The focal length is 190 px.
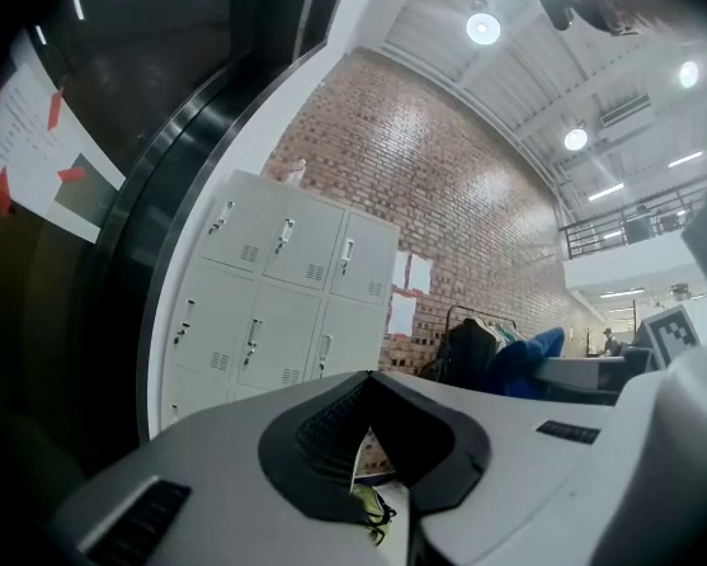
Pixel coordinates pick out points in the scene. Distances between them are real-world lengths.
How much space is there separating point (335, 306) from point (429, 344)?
98.7 cm

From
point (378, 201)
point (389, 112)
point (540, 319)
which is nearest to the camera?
point (378, 201)

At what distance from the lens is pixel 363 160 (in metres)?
1.517

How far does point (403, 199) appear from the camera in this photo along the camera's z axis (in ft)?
5.151

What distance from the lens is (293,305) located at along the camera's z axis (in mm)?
777

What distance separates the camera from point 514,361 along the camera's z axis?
5.66 inches

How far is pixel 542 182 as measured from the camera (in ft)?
10.294

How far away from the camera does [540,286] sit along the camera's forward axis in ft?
7.226

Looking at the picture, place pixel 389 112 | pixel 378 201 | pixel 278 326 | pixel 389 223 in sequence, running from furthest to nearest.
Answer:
pixel 389 112
pixel 378 201
pixel 389 223
pixel 278 326

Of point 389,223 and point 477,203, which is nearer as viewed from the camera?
point 389,223

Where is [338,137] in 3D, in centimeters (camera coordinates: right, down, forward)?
(-16.6, -131.4, 147.9)

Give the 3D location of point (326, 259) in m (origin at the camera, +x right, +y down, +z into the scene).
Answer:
(-0.120, -0.104, 0.850)

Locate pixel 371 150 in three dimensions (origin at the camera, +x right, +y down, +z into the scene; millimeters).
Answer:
(145, -1248, 1565)

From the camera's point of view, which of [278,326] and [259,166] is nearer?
[278,326]

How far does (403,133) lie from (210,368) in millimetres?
2541

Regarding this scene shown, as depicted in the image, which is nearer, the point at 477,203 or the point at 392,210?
the point at 392,210

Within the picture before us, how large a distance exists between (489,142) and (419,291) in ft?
11.144

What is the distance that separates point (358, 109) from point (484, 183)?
1.896m

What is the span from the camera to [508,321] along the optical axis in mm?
1718

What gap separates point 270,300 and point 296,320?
13.1cm

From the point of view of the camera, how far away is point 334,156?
1436 mm

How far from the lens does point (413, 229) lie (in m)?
1.549

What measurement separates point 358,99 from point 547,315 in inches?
161.94
